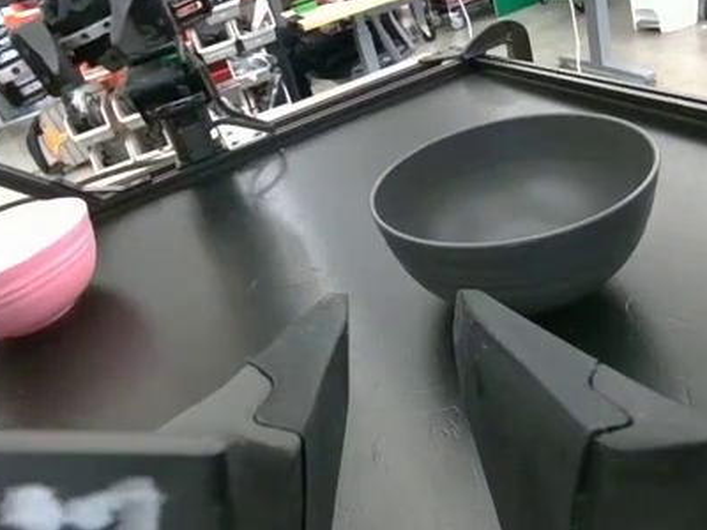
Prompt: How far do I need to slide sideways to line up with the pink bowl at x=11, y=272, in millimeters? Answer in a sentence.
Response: Lining my fingers up with the pink bowl at x=11, y=272 takes a sideways move of 254mm left.

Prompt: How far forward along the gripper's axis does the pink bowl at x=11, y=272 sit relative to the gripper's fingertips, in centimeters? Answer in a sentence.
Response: The remaining forward travel before the fingers are even with the pink bowl at x=11, y=272 is 27.8cm.

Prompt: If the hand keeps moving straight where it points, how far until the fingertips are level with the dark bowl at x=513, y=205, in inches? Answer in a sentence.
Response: Only counting the approach direction, the dark bowl at x=513, y=205 is forward of the fingertip plane by 9.8in.

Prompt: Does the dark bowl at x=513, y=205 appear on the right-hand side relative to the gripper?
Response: yes

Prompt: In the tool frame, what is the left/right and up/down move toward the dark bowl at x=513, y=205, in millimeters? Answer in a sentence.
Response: The sideways and vertical offset from the gripper's axis to the dark bowl at x=513, y=205 is 97mm right and 67mm down.

